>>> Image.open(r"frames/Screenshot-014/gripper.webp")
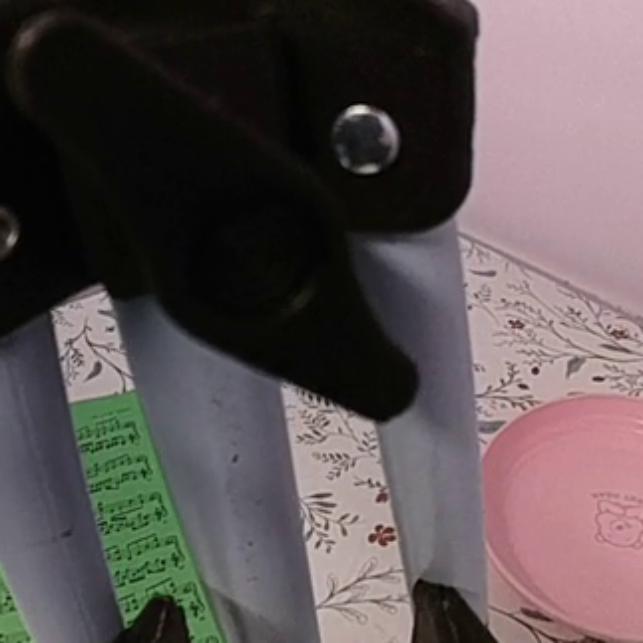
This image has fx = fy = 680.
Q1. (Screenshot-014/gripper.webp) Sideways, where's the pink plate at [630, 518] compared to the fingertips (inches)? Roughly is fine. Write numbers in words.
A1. Right by eight inches.

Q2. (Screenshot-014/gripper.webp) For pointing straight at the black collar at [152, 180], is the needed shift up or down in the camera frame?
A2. Up.

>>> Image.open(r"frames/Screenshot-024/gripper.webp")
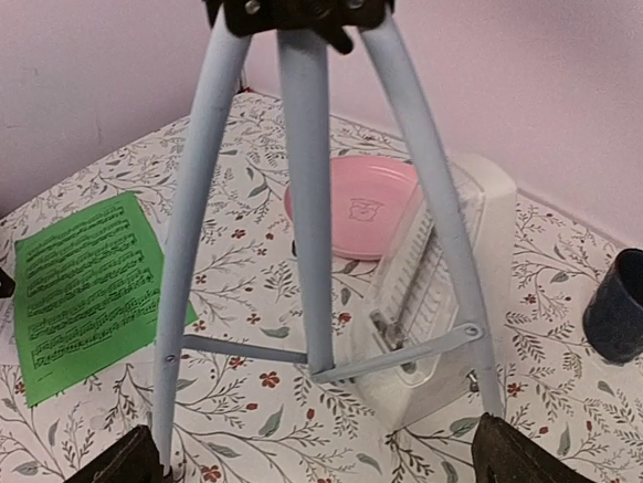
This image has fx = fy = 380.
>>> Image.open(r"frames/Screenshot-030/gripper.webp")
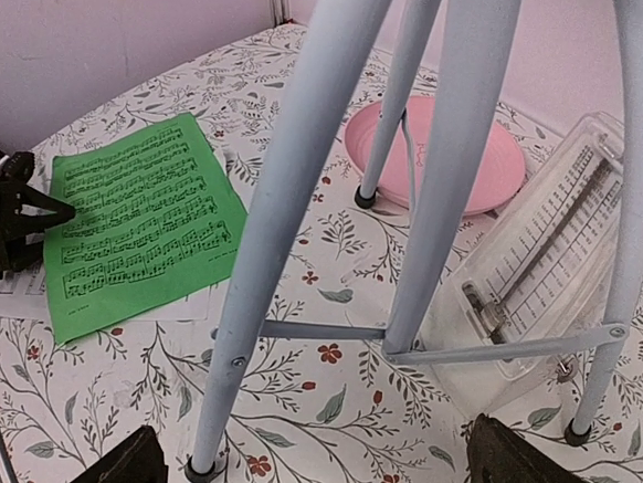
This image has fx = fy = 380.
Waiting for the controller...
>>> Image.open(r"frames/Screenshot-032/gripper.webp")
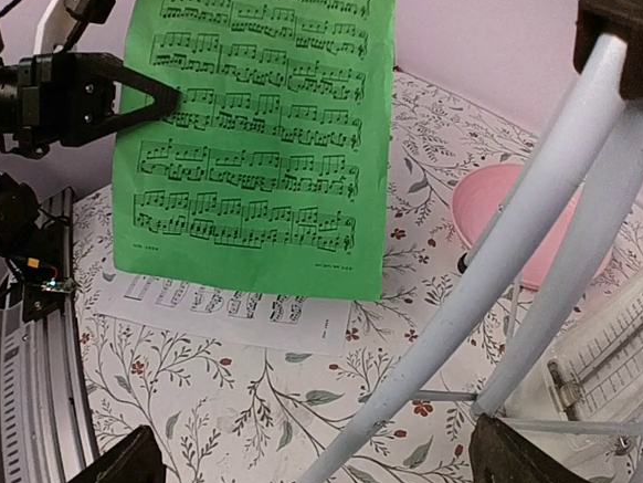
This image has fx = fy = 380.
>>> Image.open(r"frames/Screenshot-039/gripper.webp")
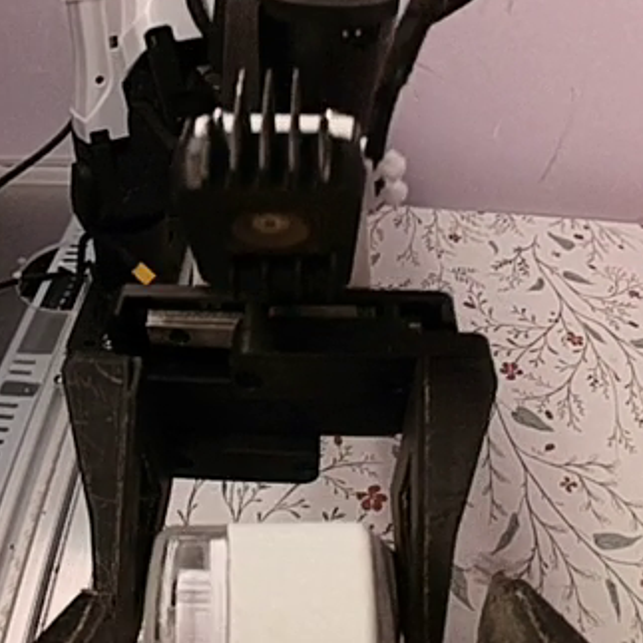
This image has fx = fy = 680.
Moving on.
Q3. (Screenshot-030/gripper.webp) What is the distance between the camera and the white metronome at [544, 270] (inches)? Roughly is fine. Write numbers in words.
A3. Six inches.

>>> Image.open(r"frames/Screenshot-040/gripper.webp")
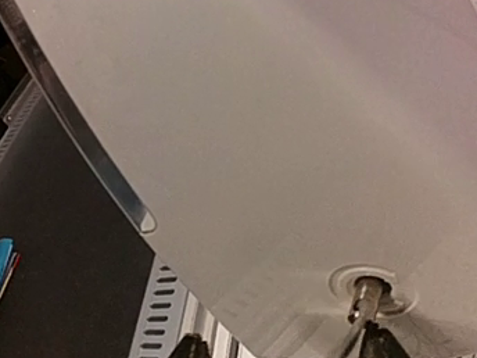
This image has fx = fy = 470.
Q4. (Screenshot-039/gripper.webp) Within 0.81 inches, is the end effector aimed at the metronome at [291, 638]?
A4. Yes.

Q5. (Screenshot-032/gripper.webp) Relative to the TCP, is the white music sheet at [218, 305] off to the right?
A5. No.

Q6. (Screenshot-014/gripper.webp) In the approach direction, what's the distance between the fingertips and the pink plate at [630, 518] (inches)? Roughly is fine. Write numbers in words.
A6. Eight inches.

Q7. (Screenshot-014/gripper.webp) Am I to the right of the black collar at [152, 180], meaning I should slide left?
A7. Yes.

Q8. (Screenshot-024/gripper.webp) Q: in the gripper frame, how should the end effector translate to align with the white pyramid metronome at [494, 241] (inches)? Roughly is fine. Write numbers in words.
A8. Right by four inches, up by one inch.

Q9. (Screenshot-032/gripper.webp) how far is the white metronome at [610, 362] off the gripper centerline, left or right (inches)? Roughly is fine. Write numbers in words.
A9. Right by seven inches.

